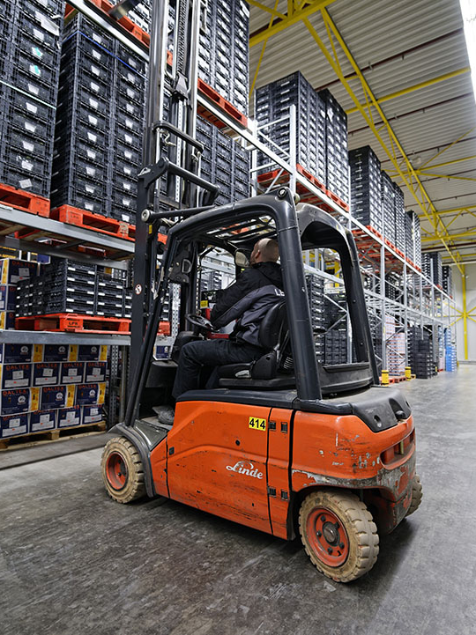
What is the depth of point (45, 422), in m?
4.803
